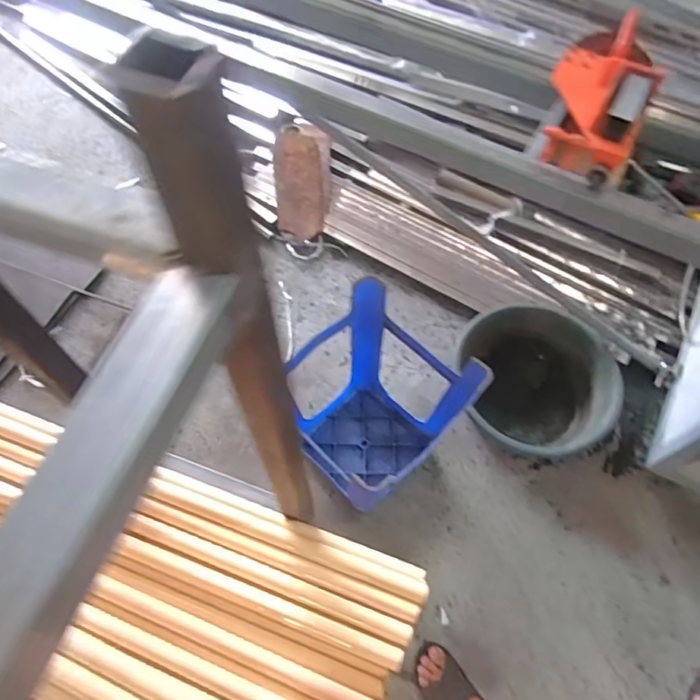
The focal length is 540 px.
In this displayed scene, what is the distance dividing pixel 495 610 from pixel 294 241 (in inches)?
46.51

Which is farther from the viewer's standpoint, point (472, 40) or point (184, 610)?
point (472, 40)

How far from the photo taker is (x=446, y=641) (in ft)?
3.925

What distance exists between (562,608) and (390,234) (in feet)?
3.806

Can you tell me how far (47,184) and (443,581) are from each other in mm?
1196

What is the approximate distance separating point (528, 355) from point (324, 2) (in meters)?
1.011

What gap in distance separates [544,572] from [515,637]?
161 millimetres

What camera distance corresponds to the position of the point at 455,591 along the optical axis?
1.252 metres

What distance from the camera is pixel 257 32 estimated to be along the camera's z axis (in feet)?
7.067

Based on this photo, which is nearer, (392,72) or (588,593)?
(588,593)

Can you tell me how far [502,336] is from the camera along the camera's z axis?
58.71 inches

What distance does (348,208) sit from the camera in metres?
1.798

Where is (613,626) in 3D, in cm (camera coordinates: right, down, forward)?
(60.1, 63.0, 123.3)

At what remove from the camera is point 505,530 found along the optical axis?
131.1 cm

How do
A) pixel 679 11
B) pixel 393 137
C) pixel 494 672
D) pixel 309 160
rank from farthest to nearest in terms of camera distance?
pixel 679 11 > pixel 309 160 > pixel 494 672 > pixel 393 137

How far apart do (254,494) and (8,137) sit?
1946mm

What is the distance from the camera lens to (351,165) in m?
1.883

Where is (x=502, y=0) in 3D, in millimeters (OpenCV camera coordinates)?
(611, -1404, 2173)

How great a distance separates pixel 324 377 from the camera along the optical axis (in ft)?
4.927

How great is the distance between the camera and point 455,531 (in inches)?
51.43

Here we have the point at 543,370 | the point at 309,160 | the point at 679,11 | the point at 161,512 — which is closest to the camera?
the point at 161,512

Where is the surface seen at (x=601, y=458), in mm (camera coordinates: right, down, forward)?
(667, 287, 1435)

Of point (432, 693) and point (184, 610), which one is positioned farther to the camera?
point (432, 693)
